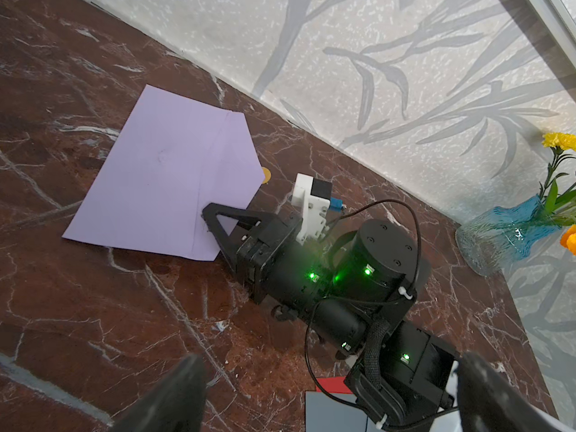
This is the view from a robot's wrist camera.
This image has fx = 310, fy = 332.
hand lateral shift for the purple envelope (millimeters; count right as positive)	-183
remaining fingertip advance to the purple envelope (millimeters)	295
